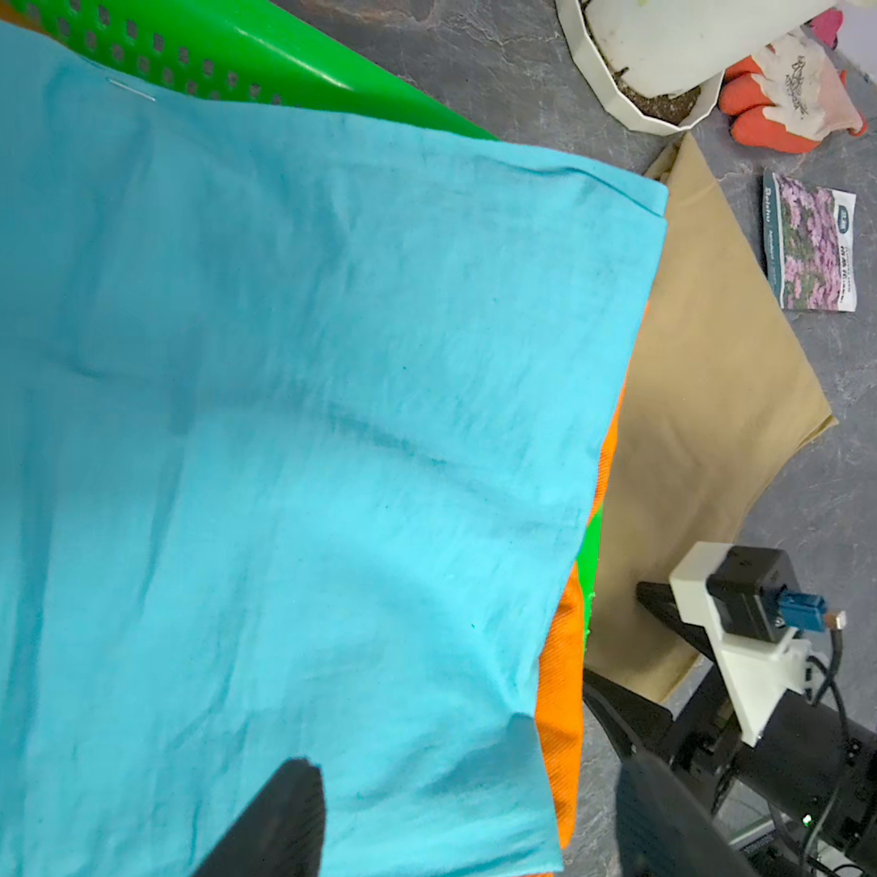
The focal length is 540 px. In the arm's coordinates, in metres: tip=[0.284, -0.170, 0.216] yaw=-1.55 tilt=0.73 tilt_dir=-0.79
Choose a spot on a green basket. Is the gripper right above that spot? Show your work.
Green basket: at (209, 48)
Where the gripper would land: (309, 658)
Gap right in the picture: about -0.023 m
Gap up in the picture: about 0.181 m
Picture right, in the arm's axes = (cos(yaw), sin(yaw)) = (cos(-1.55), sin(-1.55)) = (0.021, -1.000)
Picture up, in the arm's axes = (-sin(yaw), cos(yaw)) = (1.000, 0.021)
Move = gap right * picture right + gap up * picture up = -0.023 * (0.021, -1.000) + 0.181 * (1.000, 0.021) = (0.181, 0.027) m
Target = tip + move = (0.284, -0.170) + (0.181, 0.027) = (0.465, -0.143) m
Distance to move = sqrt(0.181^2 + 0.027^2) = 0.183 m
Lined up (within 0.02 m)? 0.183 >= 0.02, so no
